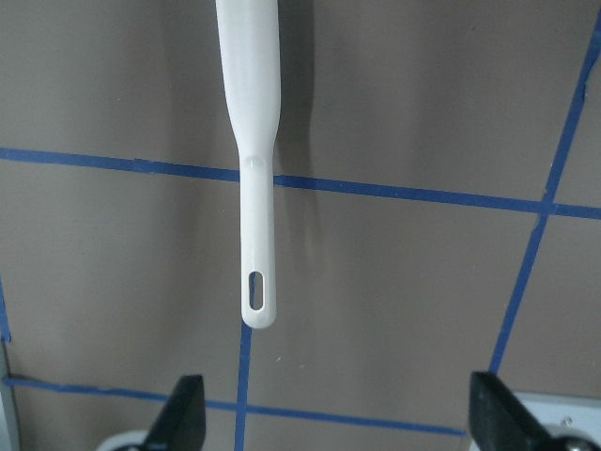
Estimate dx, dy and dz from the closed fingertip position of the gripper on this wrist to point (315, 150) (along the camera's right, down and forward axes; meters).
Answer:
(-0.003, -0.119, 0.194)

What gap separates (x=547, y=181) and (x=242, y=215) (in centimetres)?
24.9

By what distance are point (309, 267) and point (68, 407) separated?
309 millimetres

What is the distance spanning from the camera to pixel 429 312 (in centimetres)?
40.3

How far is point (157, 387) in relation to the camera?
446 millimetres

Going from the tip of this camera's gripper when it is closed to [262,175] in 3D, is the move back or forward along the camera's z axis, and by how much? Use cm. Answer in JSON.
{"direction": "forward", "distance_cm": 14.0}

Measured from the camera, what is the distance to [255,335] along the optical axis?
42.0 cm

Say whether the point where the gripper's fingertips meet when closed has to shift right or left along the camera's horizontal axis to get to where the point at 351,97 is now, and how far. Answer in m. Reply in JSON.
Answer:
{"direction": "right", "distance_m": 0.025}

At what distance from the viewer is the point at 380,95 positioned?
0.336 m

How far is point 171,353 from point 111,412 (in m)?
0.107

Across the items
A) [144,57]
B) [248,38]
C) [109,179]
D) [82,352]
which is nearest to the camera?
[248,38]

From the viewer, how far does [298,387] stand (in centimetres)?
43.9

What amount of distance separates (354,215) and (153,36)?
21.1 centimetres

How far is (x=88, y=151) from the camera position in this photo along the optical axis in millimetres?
361

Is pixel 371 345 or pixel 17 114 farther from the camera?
pixel 371 345

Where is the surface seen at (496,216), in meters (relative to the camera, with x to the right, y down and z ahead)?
(0.161, -0.005, 0.368)

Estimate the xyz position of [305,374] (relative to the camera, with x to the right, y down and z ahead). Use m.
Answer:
(0.000, 0.152, 0.433)

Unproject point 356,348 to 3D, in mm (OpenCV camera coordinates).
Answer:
(49, 121, 420)

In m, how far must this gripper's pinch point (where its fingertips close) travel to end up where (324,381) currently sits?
0.293

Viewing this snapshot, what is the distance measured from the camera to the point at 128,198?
0.375m

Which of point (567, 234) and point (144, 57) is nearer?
point (144, 57)

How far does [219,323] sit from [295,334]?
0.241ft

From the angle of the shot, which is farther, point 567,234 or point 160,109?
point 567,234

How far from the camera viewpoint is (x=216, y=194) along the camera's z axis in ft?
1.215

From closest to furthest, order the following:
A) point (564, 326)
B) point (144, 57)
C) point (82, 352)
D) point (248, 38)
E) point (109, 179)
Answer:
point (248, 38) → point (144, 57) → point (109, 179) → point (564, 326) → point (82, 352)

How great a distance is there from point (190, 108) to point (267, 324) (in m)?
0.179

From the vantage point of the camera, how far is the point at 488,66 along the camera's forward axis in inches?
12.83
